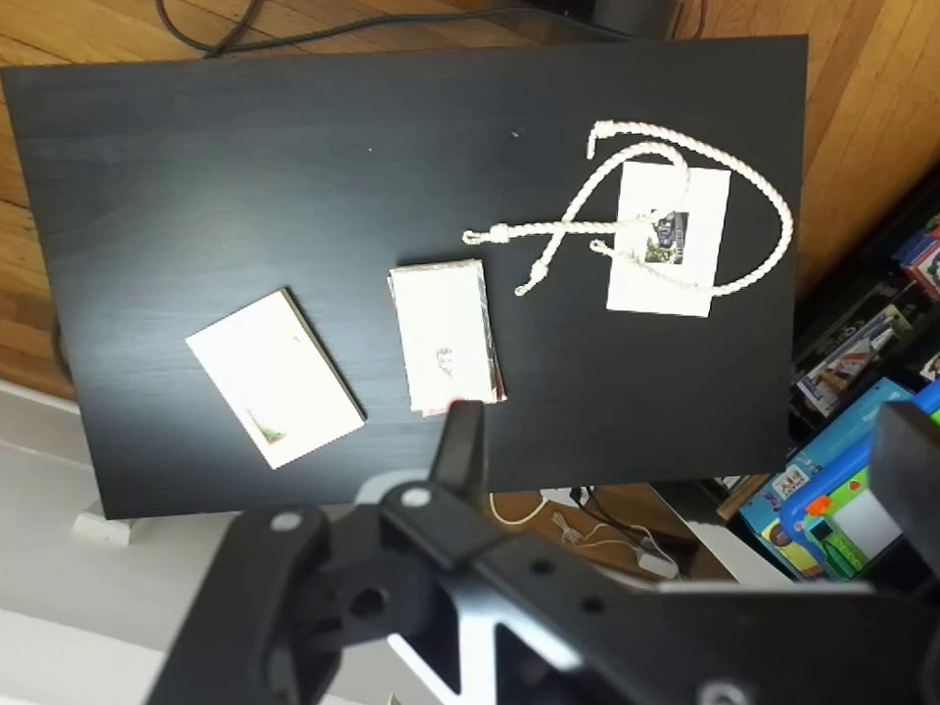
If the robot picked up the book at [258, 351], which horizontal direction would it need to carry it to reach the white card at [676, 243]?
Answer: right
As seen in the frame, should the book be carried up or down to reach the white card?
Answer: up
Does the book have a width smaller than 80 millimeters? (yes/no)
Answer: no
